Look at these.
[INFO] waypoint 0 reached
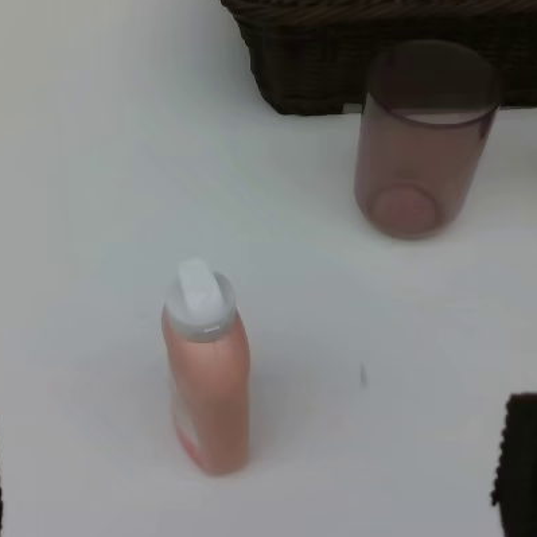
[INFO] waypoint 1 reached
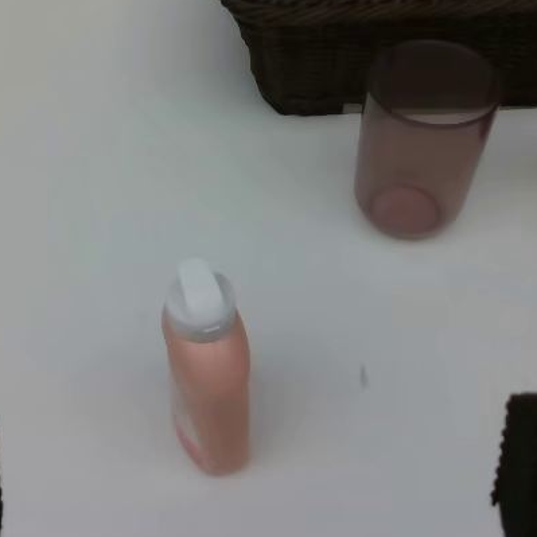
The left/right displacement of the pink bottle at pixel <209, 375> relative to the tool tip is 9 millimeters to the left.
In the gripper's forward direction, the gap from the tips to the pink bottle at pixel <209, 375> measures 168 millimeters.
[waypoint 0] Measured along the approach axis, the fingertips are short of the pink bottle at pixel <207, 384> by 169 millimeters.
